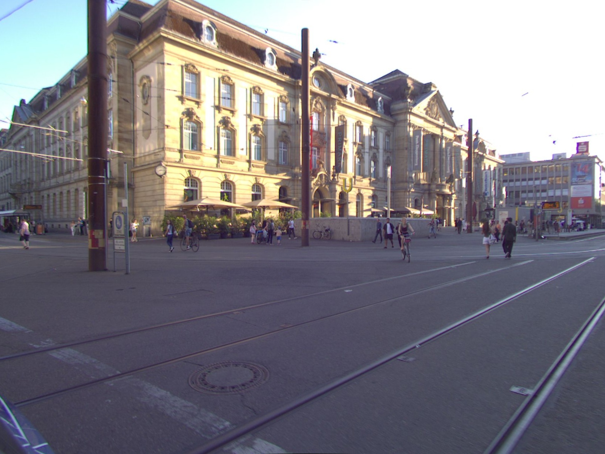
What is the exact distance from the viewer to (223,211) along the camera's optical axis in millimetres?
41447

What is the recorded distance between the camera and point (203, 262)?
48.0ft

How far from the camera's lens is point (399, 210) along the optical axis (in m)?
52.4

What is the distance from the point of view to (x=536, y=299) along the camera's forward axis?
760 centimetres

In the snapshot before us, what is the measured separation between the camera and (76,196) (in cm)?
4731

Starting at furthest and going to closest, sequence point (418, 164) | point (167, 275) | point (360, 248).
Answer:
point (418, 164) → point (360, 248) → point (167, 275)

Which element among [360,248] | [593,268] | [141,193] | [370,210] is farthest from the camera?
[370,210]

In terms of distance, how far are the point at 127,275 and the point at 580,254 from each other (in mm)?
21478

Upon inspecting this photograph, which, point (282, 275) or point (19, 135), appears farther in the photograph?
point (19, 135)

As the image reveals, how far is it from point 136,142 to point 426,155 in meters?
43.4

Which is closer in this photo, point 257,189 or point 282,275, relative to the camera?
point 282,275

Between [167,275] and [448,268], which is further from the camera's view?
[448,268]

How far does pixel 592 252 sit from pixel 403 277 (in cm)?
1563

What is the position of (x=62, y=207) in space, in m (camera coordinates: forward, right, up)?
(52.06, -32.78, 2.60)

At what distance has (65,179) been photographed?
162 ft

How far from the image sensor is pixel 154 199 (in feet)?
111

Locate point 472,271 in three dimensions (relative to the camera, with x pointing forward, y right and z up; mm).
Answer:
(11996, 5459, -1393)

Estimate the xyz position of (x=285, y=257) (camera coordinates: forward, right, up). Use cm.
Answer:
(1656, -75, -132)

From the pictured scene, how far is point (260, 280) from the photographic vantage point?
989cm

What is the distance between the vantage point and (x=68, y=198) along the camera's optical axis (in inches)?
1953

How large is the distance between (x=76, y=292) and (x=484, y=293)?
886cm

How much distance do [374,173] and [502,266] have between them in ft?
145

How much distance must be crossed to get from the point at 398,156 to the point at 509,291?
2087 inches
